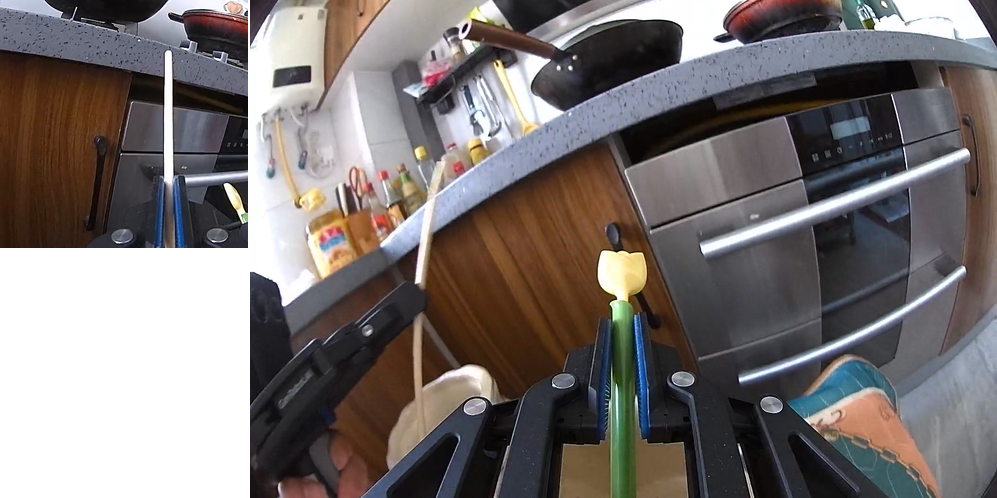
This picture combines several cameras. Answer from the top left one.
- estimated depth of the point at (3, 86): 28.4 centimetres
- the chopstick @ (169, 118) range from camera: 14.8 centimetres
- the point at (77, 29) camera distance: 27.3 centimetres
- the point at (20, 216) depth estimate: 33.9 centimetres
